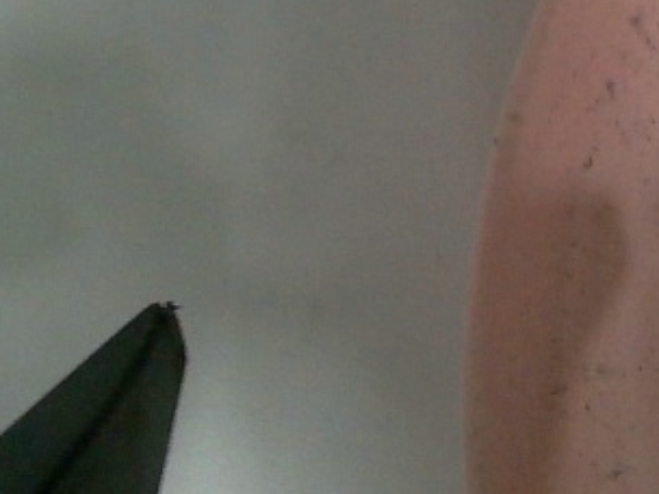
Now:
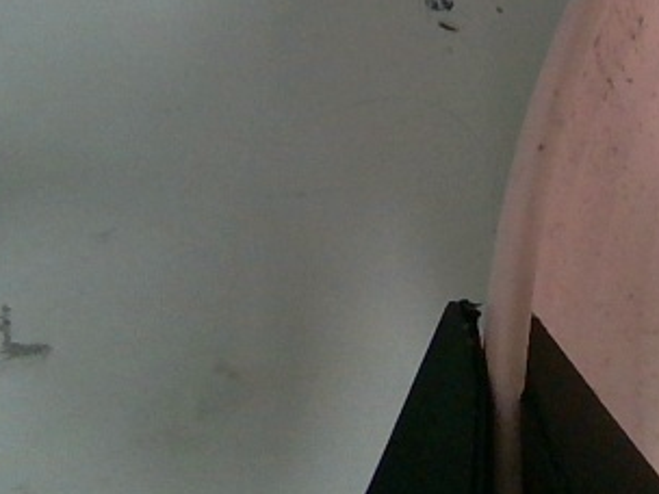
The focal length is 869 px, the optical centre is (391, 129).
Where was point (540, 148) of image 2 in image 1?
moved
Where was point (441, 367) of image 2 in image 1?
on the gripper
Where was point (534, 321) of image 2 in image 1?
on the gripper
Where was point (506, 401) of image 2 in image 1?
on the gripper
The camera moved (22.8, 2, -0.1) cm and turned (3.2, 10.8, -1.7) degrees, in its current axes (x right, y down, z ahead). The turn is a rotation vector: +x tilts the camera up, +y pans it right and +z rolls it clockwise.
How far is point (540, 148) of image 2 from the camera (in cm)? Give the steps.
Match in image 1: it moved, so can't triangulate
Depth ≈ 9.6 cm
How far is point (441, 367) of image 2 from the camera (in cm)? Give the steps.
Match in image 1: it moves with the camera, so can't triangulate
Depth ≈ 8.5 cm
